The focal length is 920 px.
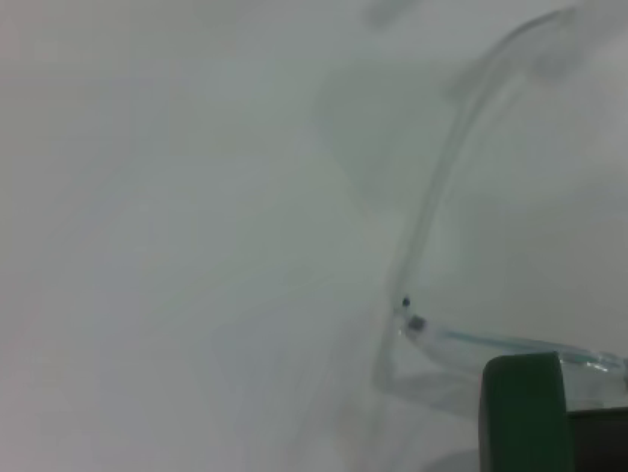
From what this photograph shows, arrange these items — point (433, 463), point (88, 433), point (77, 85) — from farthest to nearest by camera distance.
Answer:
point (77, 85), point (88, 433), point (433, 463)

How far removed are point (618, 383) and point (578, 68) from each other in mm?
118

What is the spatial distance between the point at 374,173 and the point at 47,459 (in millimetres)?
158

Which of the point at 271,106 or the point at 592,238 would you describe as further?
the point at 271,106

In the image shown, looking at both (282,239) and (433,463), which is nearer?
(433,463)

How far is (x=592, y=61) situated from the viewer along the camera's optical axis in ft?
1.103

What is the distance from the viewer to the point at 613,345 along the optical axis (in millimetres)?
293

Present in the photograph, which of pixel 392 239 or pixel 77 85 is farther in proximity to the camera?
pixel 77 85

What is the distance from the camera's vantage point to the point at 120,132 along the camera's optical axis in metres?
0.390

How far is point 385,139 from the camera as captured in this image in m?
0.349

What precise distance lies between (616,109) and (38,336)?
0.759 ft

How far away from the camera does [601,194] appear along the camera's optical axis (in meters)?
0.314

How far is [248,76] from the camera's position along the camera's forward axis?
0.381m

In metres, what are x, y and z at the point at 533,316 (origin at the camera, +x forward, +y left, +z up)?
(0.304, -0.072, -0.027)

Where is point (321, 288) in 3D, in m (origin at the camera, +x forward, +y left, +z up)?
(0.332, -0.003, -0.019)

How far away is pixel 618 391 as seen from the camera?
287 mm

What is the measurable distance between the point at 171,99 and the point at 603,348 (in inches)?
7.96

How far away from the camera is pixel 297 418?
0.314 meters

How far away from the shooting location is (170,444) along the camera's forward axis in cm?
32.4

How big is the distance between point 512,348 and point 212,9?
0.201 metres

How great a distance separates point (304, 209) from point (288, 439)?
0.087m

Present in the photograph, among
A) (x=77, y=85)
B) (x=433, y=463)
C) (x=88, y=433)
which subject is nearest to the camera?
(x=433, y=463)

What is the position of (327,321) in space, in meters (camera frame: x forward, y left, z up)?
(0.326, -0.005, -0.030)
